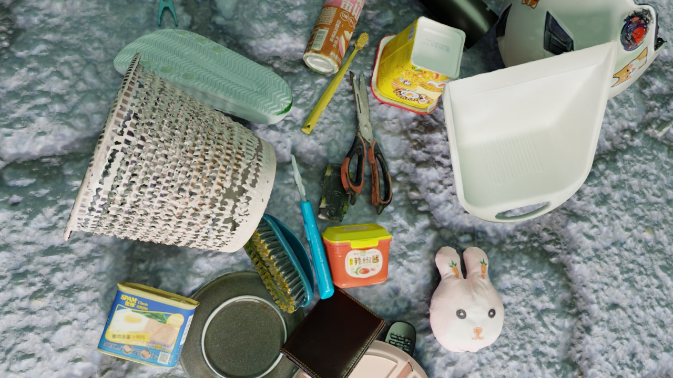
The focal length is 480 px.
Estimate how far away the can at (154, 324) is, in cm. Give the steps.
Endpoints: (109, 312), (186, 338)
Actual size ≈ 10.2 cm
Apparent size = √((186 − 109)² + (338 − 312)²) = 81 px
Depth = focal length × actual size / apparent size = 480 × 10.2 / 81 = 60.4 cm
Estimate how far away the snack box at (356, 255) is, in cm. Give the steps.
Endpoints: (322, 237), (392, 237)
Actual size ≈ 10.0 cm
Apparent size = 392 − 322 = 70 px
Depth = focal length × actual size / apparent size = 480 × 10.0 / 70 = 68.6 cm
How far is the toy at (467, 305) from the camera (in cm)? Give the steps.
Endpoints: (470, 246), (470, 352)
Actual size ≈ 16.1 cm
Apparent size = 352 − 246 = 106 px
Depth = focal length × actual size / apparent size = 480 × 16.1 / 106 = 72.9 cm
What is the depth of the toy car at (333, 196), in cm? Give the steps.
Endpoints: (340, 164), (330, 221)
Actual size ≈ 8.6 cm
Apparent size = √((340 − 330)² + (221 − 164)²) = 58 px
Depth = focal length × actual size / apparent size = 480 × 8.6 / 58 = 71.2 cm
